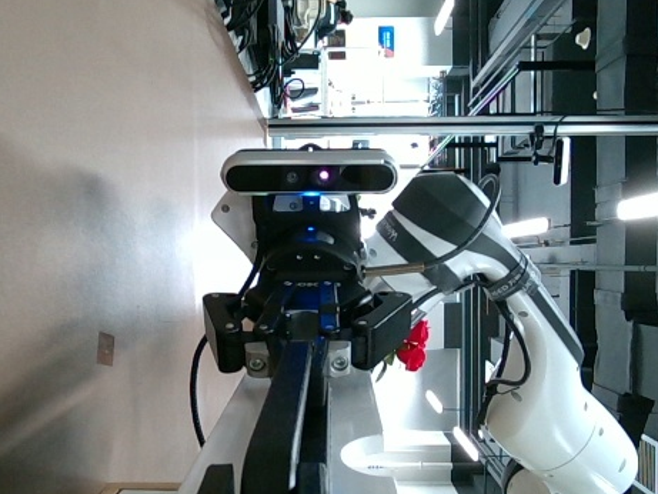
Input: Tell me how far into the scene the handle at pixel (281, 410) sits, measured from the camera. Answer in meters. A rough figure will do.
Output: 0.16
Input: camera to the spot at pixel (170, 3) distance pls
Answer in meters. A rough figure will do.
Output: 0.60
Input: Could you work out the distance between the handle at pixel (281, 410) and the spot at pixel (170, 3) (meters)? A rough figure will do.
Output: 0.56
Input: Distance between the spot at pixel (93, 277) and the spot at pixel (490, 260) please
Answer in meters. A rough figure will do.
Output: 0.37
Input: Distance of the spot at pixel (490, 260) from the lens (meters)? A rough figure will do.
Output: 0.55
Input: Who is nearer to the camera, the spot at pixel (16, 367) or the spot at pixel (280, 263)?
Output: spot at pixel (16, 367)
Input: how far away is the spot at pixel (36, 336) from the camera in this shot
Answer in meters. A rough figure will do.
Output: 0.31
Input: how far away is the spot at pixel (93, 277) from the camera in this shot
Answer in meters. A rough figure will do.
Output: 0.39
